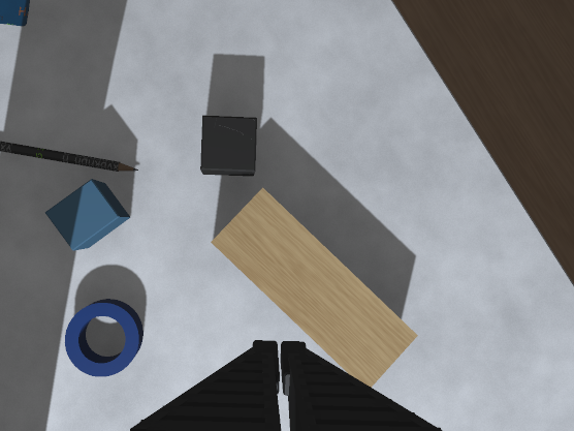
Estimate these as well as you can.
Relative to my fingertips, how far to the side is point (193, 293) (cm)? A rough figure will do.
Left: 5 cm.
Is the block at (314, 288) further left than the gripper is? Reply YES or NO.
NO.
Lateral offset, tool tip to the roll of tape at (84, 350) (cm)? A rough figure will do.
Left: 13 cm.
you're the gripper. is the pencil less than 13 cm from your fingertips? Reply YES or NO.
NO.
What's the horizontal offset of the block at (88, 215) from the tool tip in this view (cm)? A rough figure will do.
Left: 12 cm.
Measure how far the block at (228, 146) sits above or below the gripper's centerline in the wrist view. Use cm. A rough figure will do.
Up: 2 cm.
So how far away from us is the block at (88, 215) in this picture (cm)? A rough figure will do.
Around 36 cm.
